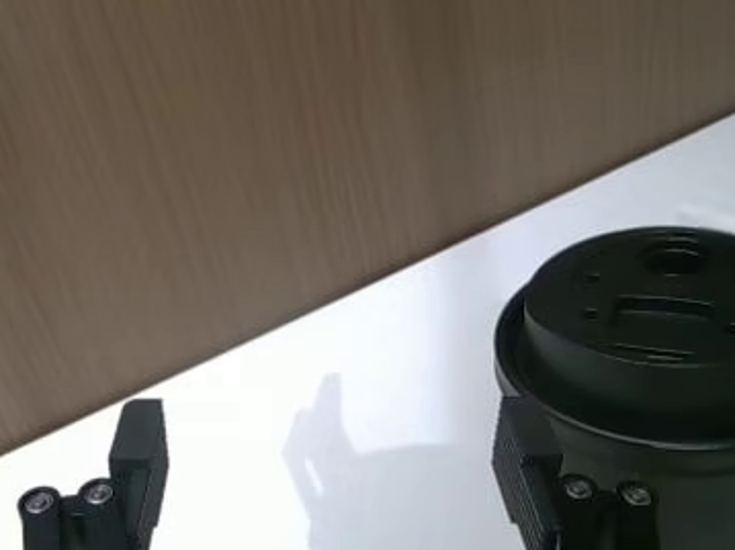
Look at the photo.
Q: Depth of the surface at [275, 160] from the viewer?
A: I'd estimate 39.1 centimetres.
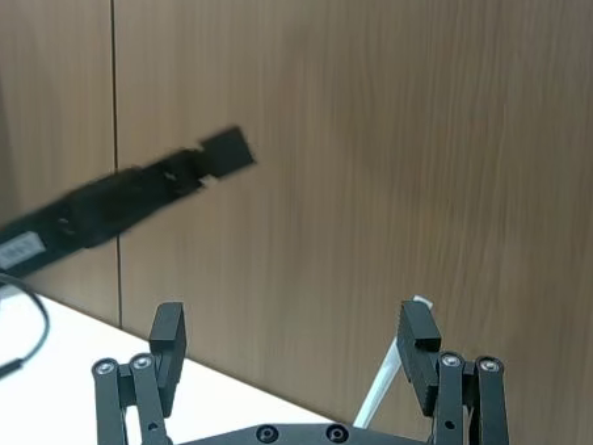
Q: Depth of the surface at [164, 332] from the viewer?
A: I'd estimate 15.5 centimetres.
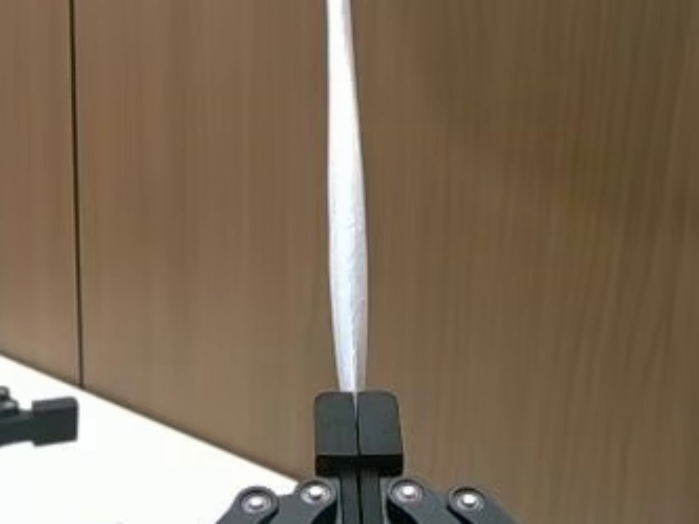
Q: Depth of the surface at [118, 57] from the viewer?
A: I'd estimate 56.7 centimetres.
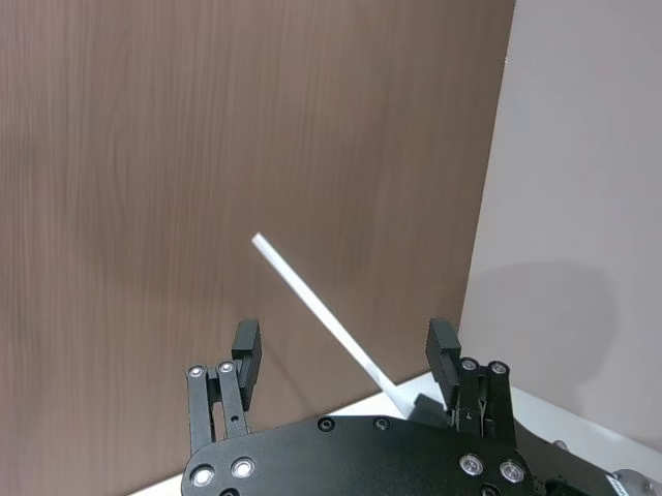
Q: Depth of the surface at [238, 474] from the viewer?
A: I'd estimate 11.3 centimetres.
